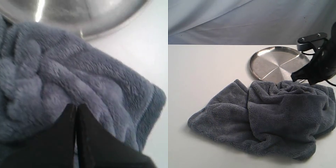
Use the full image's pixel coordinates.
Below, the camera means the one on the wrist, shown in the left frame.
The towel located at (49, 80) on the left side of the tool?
Yes.
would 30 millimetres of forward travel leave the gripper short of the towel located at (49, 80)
Yes.
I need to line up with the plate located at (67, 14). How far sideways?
8 millimetres to the left.
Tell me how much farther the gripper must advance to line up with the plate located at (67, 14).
130 millimetres.
